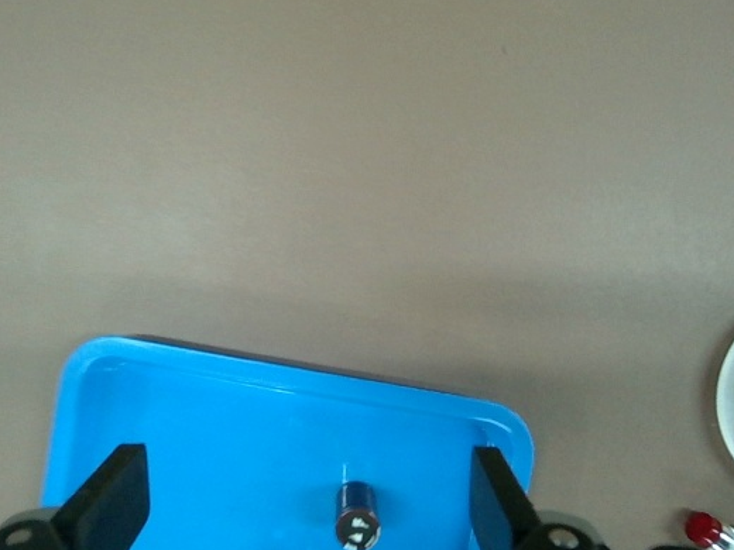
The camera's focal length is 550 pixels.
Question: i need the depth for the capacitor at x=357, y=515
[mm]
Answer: The capacitor at x=357, y=515 sits about 362mm away.

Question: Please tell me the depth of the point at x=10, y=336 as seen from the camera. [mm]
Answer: I'd say 396mm.

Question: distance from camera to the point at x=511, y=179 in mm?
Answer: I'd say 408mm.

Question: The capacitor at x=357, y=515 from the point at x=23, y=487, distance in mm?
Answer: approx 256mm

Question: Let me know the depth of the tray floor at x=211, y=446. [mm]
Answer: The camera is 402mm from the tray floor at x=211, y=446.

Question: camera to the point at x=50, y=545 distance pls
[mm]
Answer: Approximately 100mm.

